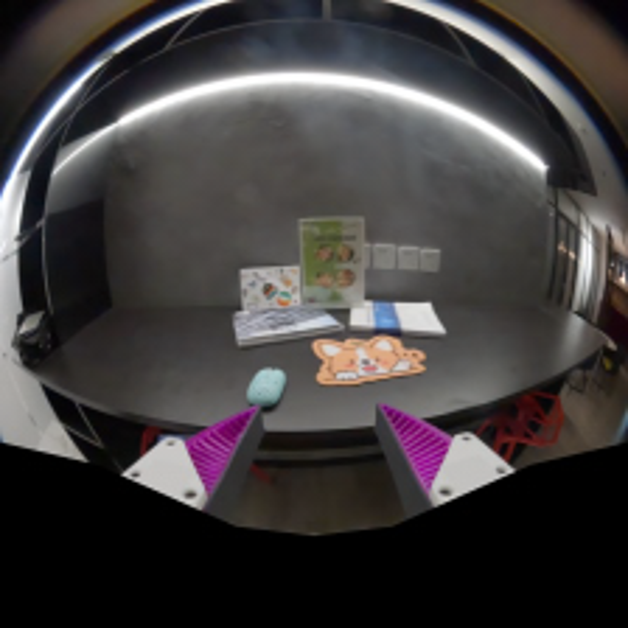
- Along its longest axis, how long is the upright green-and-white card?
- around 30.8 cm
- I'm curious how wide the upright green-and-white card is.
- around 20.8 cm
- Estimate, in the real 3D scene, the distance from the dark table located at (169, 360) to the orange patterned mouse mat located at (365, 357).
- around 48.8 cm
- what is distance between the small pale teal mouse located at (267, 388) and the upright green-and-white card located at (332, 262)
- around 51.4 cm
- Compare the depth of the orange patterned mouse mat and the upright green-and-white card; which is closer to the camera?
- the orange patterned mouse mat
